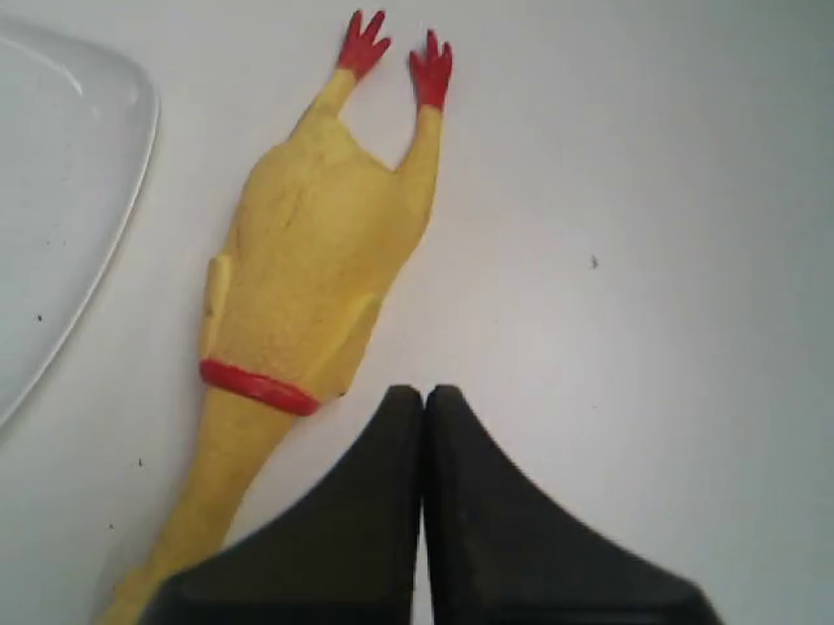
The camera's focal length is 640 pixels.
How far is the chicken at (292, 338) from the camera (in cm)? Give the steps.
True span ≈ 7.4 cm
Opposite edges: (204, 296), (356, 369)
Apparent span = sqrt((356 - 204)^2 + (369 - 296)^2) = 169 px
Depth = focal length * true span / apparent span = 640 * 7.4 / 169 = 28.0 cm
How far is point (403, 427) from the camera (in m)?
0.10
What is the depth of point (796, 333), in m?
0.34
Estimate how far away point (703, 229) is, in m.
0.35
